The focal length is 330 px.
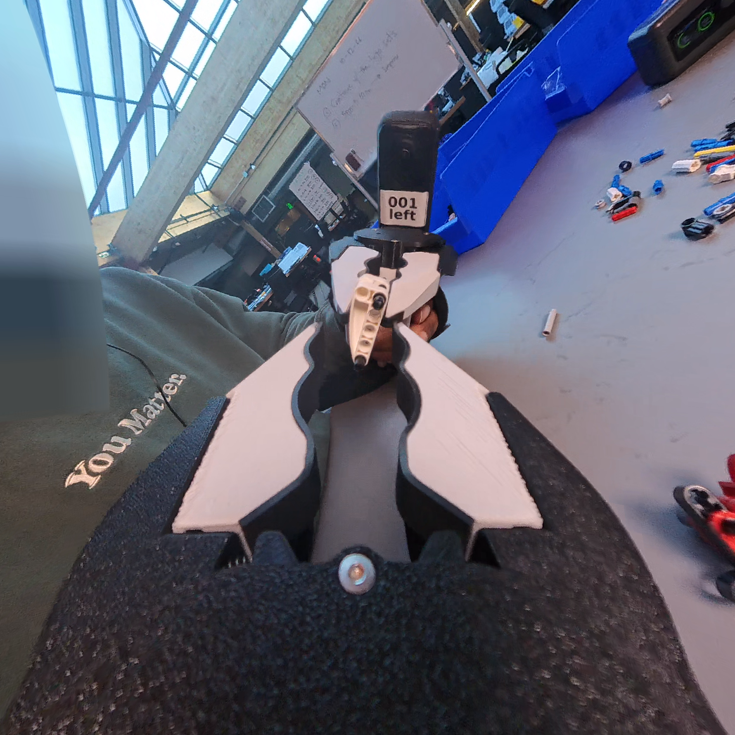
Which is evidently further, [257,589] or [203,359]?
[203,359]

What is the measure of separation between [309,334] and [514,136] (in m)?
0.501

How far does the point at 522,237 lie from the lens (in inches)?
14.28

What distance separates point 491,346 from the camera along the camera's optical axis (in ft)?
0.898

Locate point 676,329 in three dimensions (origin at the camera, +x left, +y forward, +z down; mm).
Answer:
(-155, 170, -20)

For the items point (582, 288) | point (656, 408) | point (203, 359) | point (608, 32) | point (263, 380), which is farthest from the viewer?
point (608, 32)

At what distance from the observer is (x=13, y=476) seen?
19.5 cm

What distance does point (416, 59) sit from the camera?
77.56 inches

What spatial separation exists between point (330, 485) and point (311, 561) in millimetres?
67

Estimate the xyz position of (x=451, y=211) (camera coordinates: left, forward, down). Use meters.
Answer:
(-0.153, 0.607, -0.289)

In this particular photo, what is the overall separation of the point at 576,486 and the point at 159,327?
1.273 feet

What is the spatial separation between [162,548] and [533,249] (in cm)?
36.9

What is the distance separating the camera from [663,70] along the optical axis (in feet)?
1.132

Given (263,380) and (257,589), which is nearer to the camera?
(257,589)

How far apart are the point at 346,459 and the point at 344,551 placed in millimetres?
100

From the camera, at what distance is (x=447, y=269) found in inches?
8.68

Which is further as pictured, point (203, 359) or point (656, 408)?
point (203, 359)

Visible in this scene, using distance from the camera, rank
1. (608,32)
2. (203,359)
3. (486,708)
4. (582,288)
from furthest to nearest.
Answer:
(608,32)
(203,359)
(582,288)
(486,708)

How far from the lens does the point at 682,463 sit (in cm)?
13.3

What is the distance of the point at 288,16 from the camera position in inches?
154.16

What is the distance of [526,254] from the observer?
0.333m

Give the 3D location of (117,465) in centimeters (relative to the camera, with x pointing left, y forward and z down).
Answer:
(17.4, 22.9, 6.7)

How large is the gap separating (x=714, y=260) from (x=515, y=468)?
202mm
